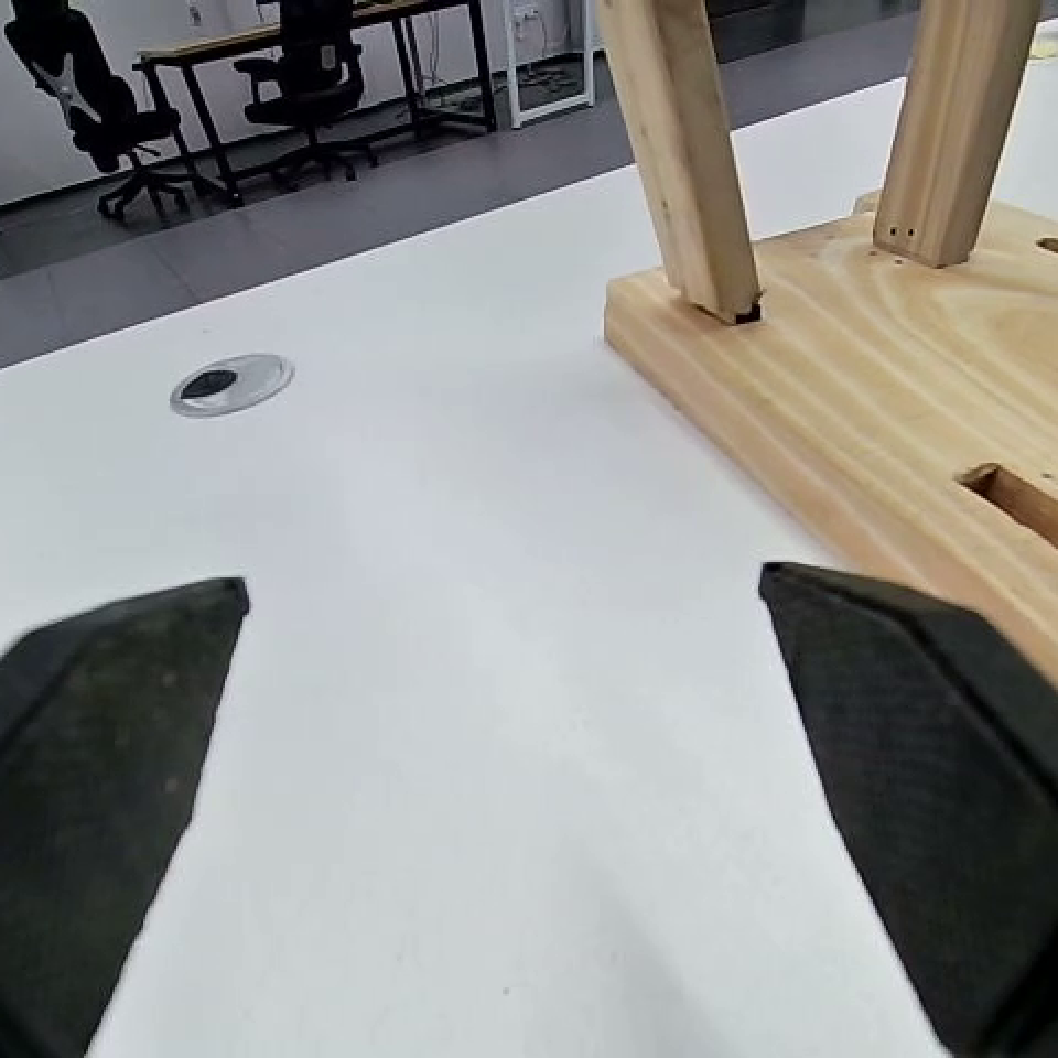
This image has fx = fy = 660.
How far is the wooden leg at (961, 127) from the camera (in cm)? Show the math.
True size ≈ 3.5 cm
Endpoints: (903, 113), (1003, 138)
Size in the image = √((1003 - 903)² + (138 - 113)²) = 103 px
Depth = focal length × true size / size in the image = 660 × 3.5 / 103 = 22.4 cm
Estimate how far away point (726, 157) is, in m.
0.21
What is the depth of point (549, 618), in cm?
18.6
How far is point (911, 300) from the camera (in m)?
0.24
